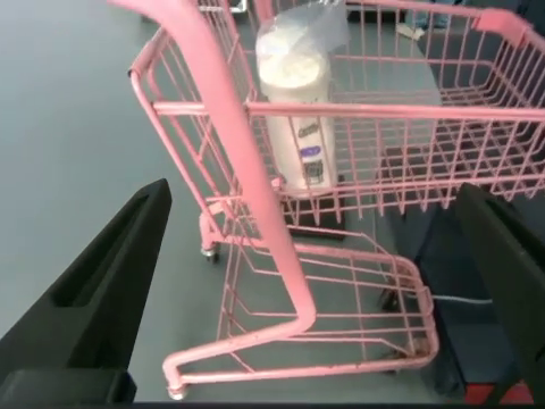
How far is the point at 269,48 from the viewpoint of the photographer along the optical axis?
0.43 metres

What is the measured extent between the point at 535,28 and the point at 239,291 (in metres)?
0.86

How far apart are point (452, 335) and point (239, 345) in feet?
1.69

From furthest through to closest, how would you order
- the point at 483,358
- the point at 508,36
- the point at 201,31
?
the point at 483,358
the point at 508,36
the point at 201,31

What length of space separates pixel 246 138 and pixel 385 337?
74.8 centimetres

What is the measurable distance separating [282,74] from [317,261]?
676 mm

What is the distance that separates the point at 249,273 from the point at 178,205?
353 millimetres

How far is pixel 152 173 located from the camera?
1502 mm

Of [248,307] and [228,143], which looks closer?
[228,143]

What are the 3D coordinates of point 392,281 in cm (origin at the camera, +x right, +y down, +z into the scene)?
(32.1, 20.6, 98.8)

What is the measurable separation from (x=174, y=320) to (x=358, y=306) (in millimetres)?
483

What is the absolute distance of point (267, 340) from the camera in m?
0.63

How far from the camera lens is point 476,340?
83.8 centimetres

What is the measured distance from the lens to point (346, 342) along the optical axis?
907 mm

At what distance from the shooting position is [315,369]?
80.5 cm

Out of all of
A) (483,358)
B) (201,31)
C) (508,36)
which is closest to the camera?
(201,31)

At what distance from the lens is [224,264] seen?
42.93 inches

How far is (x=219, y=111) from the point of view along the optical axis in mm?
315

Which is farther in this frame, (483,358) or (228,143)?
(483,358)

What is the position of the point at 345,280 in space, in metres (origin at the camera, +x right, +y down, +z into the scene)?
(0.205, 0.212, 1.040)

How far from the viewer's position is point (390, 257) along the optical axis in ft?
3.26

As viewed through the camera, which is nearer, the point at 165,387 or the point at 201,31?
the point at 201,31

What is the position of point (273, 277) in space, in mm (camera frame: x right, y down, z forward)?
(2, 208, 1058)
